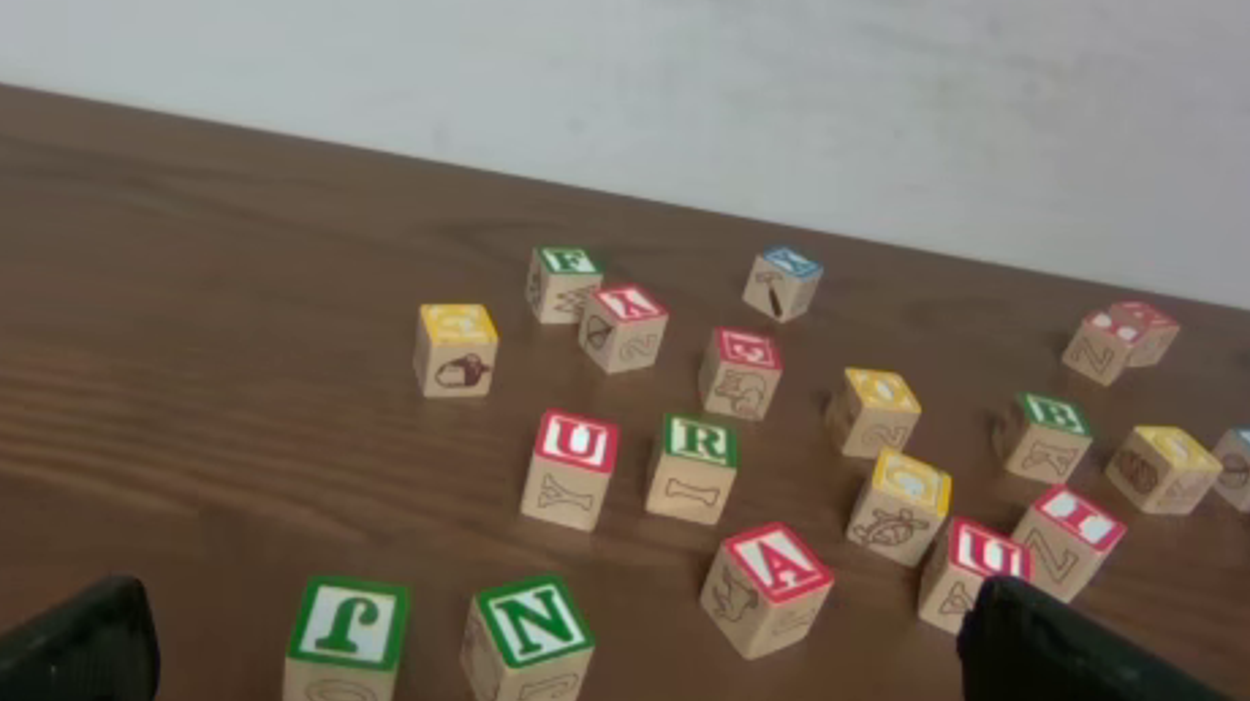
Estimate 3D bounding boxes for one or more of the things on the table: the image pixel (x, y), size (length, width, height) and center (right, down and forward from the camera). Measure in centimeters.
wooden alphabet block: [764, 588], [3.1, 3.0, 3.0], [4.8, 8.6, 31.6] cm
wooden alphabet block: [572, 465], [3.0, 2.8, 3.1], [-2.2, 4.8, 34.4] cm

